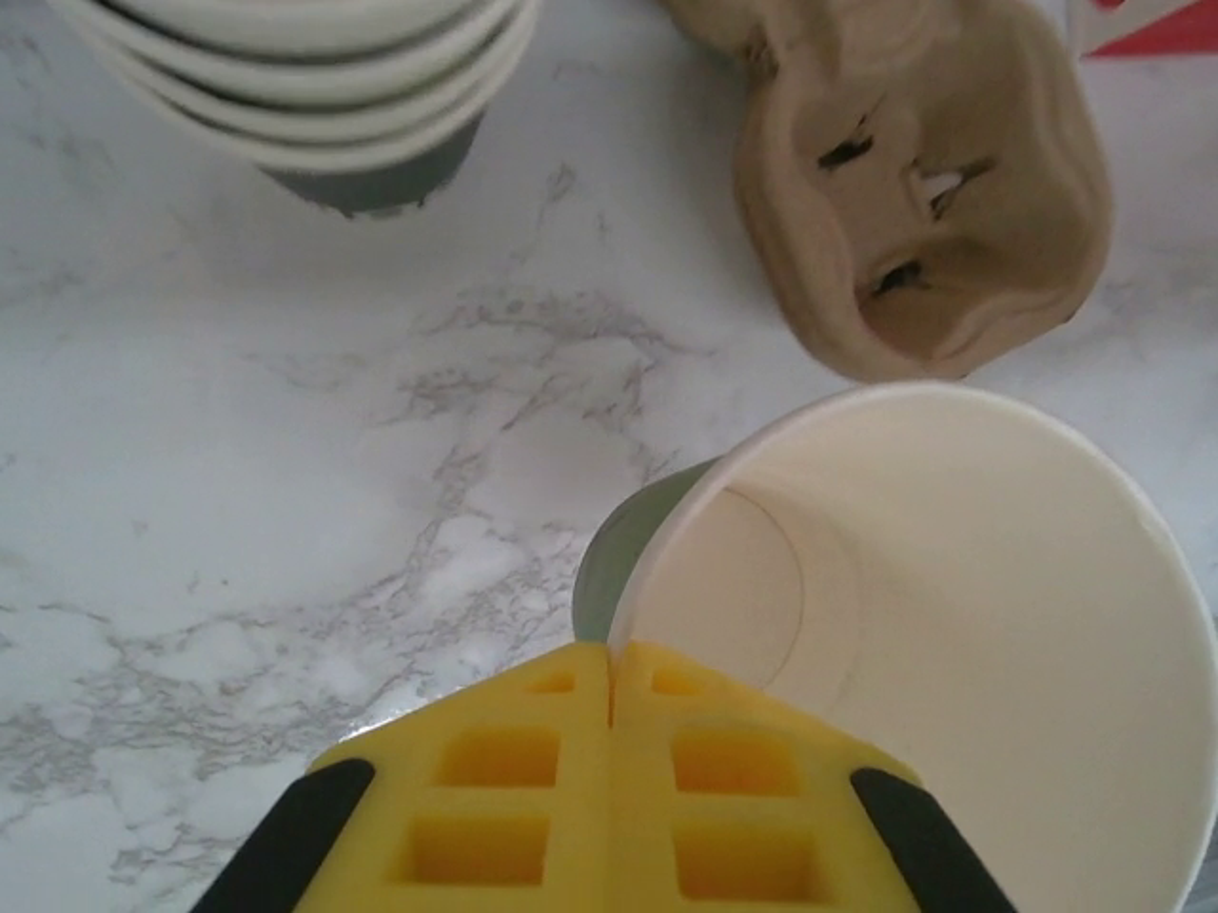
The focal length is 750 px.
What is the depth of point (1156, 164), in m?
0.298
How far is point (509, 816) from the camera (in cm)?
5.7
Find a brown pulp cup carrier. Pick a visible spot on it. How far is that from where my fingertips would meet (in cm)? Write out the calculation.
Where the fingertips would meet: pixel (613, 685), depth ~ 9.5 cm
Brown pulp cup carrier: pixel (923, 191), depth ~ 25.4 cm
Ahead = object depth - fingertip depth = 25.4 - 9.5 = 15.9 cm
Right of the fingertips ~ 10.8 cm
Down from the fingertips ~ -12.0 cm
Distance = sqrt(ahead**2 + right**2 + down**2) = sqrt(15.9**2 + 10.8**2 + (-12.0)**2) = 22.7 cm
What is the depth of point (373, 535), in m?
0.248
